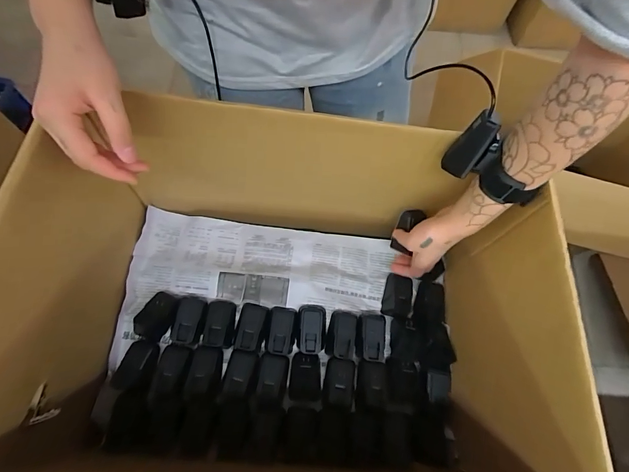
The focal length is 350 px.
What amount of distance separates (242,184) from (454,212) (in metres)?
0.349

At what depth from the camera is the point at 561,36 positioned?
1261 mm

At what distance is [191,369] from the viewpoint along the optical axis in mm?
486

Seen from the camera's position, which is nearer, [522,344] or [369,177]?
[522,344]

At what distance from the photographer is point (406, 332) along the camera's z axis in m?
0.521

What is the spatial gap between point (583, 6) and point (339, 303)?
43.2 centimetres

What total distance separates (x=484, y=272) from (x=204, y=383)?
401 millimetres

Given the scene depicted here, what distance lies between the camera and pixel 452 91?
0.981 m

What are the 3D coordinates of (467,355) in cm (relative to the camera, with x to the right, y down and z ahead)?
(20.8, 16.2, 48.0)

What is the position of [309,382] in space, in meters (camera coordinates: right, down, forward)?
(-0.007, 0.214, 0.516)

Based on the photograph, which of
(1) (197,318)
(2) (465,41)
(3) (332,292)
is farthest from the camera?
(2) (465,41)

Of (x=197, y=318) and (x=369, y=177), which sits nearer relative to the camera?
(x=197, y=318)

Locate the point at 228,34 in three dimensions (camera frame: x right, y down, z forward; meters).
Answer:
(-0.102, -0.239, 0.419)

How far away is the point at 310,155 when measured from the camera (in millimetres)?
593

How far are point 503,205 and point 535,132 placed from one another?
0.283 feet

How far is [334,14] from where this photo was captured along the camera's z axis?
0.393 metres

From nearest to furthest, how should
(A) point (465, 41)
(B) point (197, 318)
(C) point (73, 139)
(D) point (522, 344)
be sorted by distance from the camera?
1. (C) point (73, 139)
2. (D) point (522, 344)
3. (B) point (197, 318)
4. (A) point (465, 41)

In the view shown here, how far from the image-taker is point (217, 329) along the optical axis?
50.5 cm

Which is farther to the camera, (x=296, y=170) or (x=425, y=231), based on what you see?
(x=296, y=170)

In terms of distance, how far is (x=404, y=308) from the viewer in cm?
54.9

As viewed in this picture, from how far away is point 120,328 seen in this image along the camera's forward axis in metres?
0.523

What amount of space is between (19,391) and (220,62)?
1.377ft

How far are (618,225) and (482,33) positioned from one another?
0.965 meters
